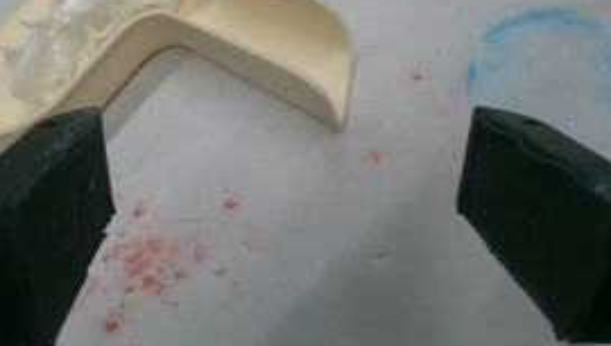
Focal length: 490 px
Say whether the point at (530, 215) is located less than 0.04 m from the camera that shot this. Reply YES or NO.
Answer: NO
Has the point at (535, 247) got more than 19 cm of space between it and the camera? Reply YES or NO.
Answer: NO
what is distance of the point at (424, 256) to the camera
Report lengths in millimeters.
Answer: Estimated at 130 mm.
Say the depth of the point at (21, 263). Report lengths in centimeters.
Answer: Approximately 6.8 cm.
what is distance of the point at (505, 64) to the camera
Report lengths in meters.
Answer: The depth is 0.148 m.
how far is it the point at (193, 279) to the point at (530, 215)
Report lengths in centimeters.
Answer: approx 9.3 cm
